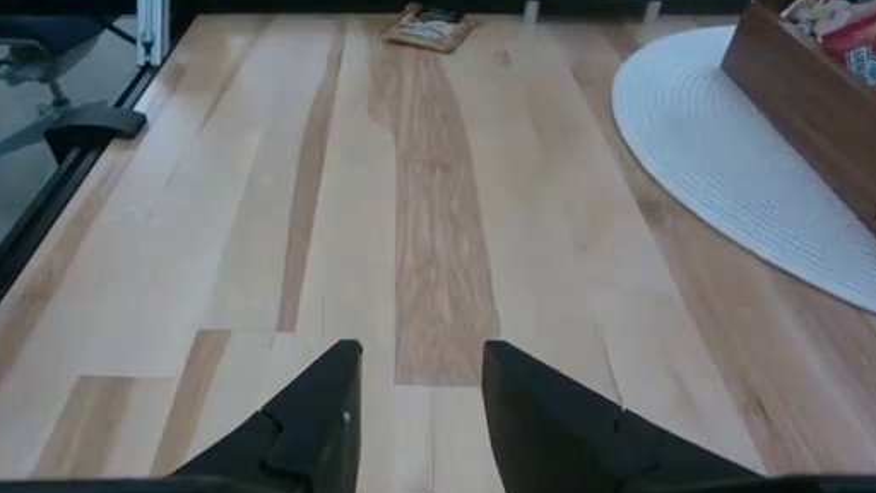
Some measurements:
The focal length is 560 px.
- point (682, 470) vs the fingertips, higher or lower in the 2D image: lower
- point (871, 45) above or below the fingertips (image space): above
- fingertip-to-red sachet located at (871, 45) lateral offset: 11 inches to the right
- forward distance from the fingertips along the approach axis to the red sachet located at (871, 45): 9 inches
